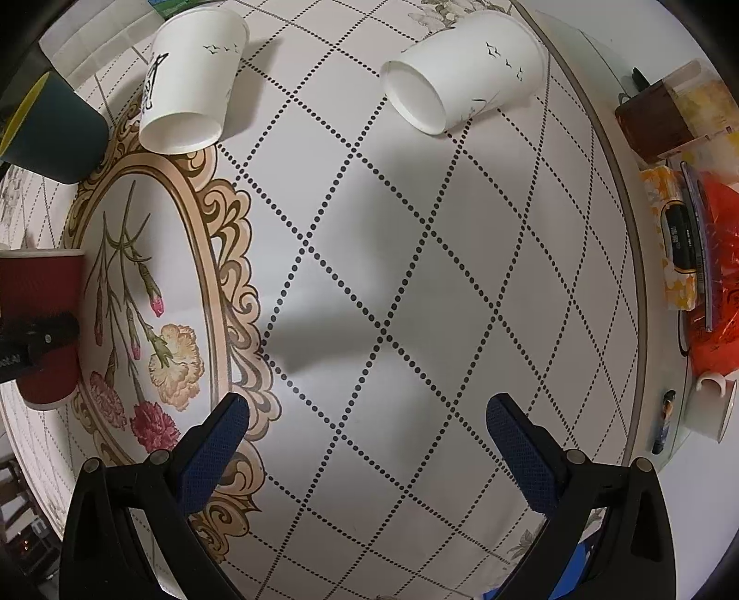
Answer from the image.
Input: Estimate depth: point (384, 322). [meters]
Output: 0.159 m
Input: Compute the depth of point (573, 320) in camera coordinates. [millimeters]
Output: 172 mm
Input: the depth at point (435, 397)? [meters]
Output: 0.163 m
